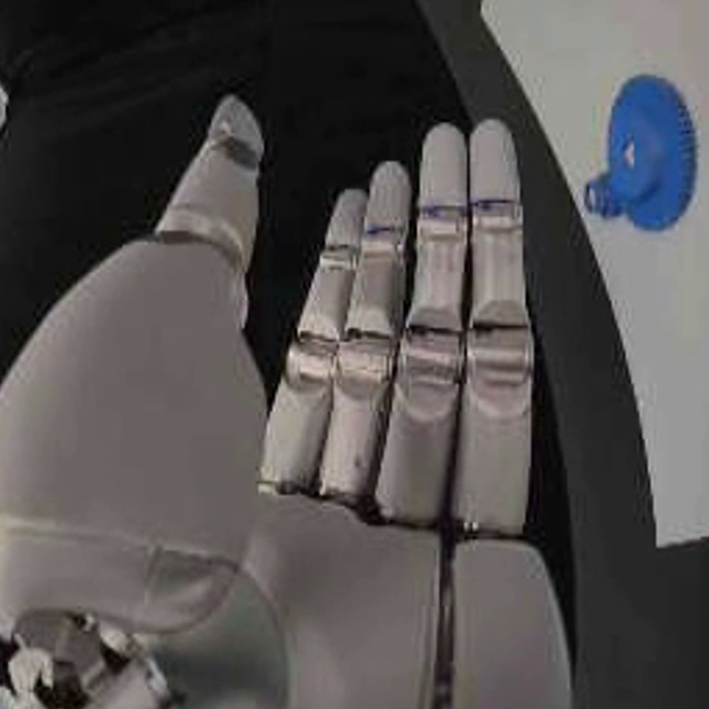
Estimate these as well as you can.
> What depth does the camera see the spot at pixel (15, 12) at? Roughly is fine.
In camera coordinates, the spot at pixel (15, 12) has a depth of 78 cm.
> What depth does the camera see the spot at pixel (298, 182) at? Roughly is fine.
In camera coordinates, the spot at pixel (298, 182) has a depth of 81 cm.
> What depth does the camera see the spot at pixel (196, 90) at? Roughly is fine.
In camera coordinates, the spot at pixel (196, 90) has a depth of 91 cm.
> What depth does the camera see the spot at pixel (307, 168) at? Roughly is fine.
In camera coordinates, the spot at pixel (307, 168) has a depth of 81 cm.
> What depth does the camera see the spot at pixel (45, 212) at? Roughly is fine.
In camera coordinates, the spot at pixel (45, 212) has a depth of 86 cm.
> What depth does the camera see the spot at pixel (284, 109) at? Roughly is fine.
In camera coordinates, the spot at pixel (284, 109) has a depth of 86 cm.
